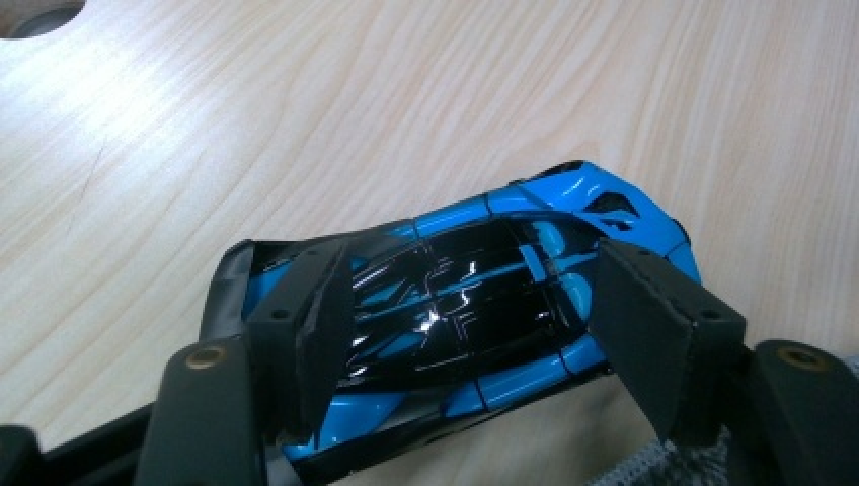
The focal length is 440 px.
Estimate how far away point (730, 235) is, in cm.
16.9
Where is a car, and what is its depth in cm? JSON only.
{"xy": [466, 339], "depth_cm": 11.8}
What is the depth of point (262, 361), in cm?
6.8
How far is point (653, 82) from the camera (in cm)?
20.5
